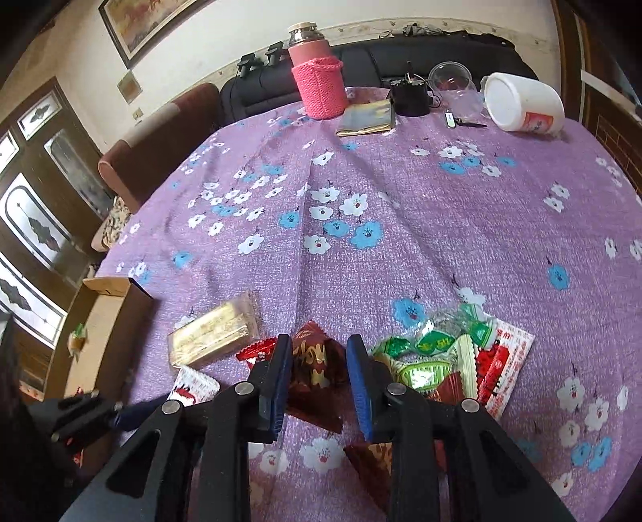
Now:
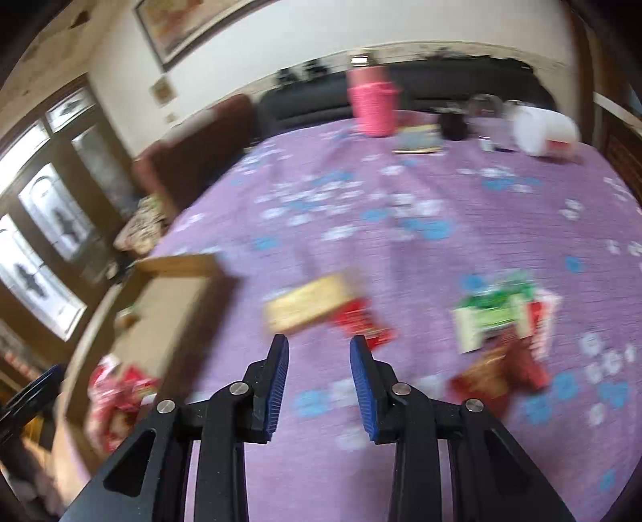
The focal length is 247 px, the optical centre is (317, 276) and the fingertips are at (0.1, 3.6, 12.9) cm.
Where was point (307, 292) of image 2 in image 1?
[205, 323]
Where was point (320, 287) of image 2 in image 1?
[217, 318]
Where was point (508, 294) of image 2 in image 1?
[453, 331]
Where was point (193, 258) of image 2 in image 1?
[118, 280]
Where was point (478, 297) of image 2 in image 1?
[408, 335]
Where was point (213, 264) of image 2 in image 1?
[132, 287]
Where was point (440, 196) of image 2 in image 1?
[379, 188]
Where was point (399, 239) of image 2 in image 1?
[312, 251]
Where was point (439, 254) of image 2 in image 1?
[365, 270]
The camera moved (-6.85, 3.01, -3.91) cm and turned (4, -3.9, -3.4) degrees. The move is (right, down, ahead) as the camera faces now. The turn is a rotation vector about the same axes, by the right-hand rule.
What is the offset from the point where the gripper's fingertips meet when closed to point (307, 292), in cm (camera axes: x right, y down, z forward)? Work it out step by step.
Same point in image 1: (205, 323)
Lens distortion: too large to triangulate
Depth by eye ≈ 21.7 cm
Right of the camera = (x - centre x) * depth / focal length = (307 - 317) * 21.7 / 247 = -0.9 cm
Down from the camera = (y - centre y) * depth / focal length = (292 - 276) * 21.7 / 247 = 1.4 cm
Offset = (right, down, depth) - fingertips = (-0.9, 1.4, 21.7) - (0.1, 3.6, 12.9) = (-1.0, -2.2, 8.8) cm
Between the fingers? no
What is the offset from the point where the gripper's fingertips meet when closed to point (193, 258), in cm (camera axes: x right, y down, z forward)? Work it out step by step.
Same point in image 1: (118, 280)
Lens distortion: too large to triangulate
Depth by eye ≈ 27.4 cm
Right of the camera ≈ -15.2 cm
Down from the camera ≈ -2.2 cm
Offset = (right, down, depth) - fingertips = (-15.2, -2.2, 27.4) - (0.1, 3.6, 12.9) = (-15.3, -5.8, 14.5) cm
Between the fingers? no
